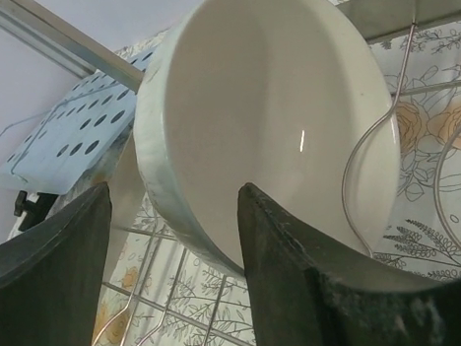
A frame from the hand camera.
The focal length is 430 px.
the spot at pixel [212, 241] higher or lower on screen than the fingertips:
lower
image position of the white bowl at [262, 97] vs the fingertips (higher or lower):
higher
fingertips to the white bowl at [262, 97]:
7 centimeters
